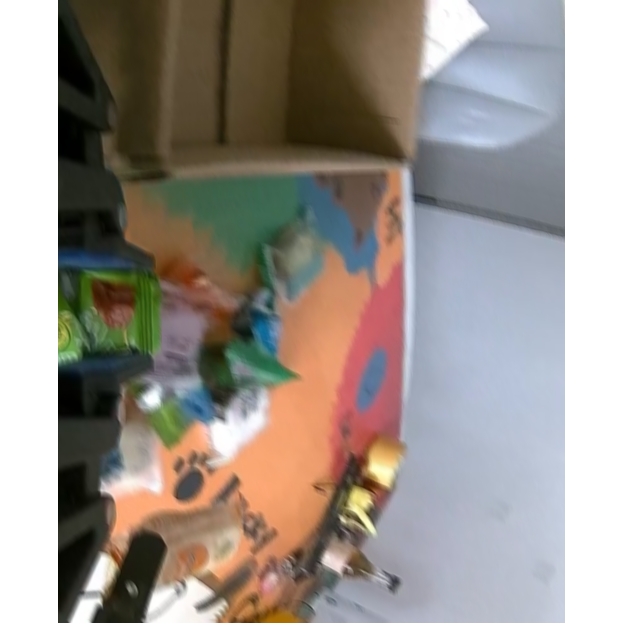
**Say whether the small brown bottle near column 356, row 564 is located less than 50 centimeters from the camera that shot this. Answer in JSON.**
{"value": false}

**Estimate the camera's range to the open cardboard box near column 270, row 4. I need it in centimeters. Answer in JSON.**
{"value_cm": 26.8}

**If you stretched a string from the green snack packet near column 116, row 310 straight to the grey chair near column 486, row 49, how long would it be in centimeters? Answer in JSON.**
{"value_cm": 106.0}

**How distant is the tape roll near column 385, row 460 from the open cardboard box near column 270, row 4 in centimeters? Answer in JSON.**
{"value_cm": 64.7}

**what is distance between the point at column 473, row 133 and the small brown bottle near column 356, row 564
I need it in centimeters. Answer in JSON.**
{"value_cm": 88.3}

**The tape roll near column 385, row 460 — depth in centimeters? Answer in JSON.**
{"value_cm": 71.9}

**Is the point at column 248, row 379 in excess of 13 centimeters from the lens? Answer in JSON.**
{"value": true}

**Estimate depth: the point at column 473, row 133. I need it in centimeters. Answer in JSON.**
{"value_cm": 94.9}

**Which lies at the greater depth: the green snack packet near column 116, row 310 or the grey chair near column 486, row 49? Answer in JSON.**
{"value": "grey chair"}

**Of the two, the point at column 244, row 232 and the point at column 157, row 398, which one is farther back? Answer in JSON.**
{"value": "point at column 244, row 232"}

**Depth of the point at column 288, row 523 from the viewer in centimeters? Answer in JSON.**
{"value_cm": 55.0}

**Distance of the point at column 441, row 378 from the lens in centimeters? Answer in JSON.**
{"value_cm": 138.0}

